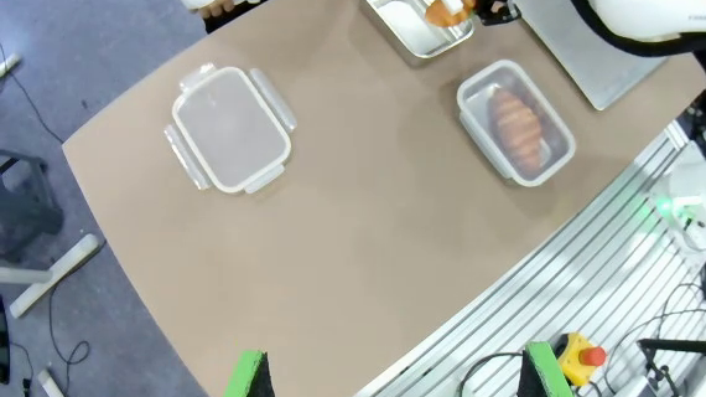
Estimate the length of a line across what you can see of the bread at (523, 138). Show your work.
Actual size ≈ 14.1 cm
Endpoints: (494, 94), (541, 164)
Size in the image = √((541 − 494)² + (164 − 94)²) = 84 px
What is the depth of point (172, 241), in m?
0.609
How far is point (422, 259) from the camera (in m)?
0.665
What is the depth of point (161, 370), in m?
1.375
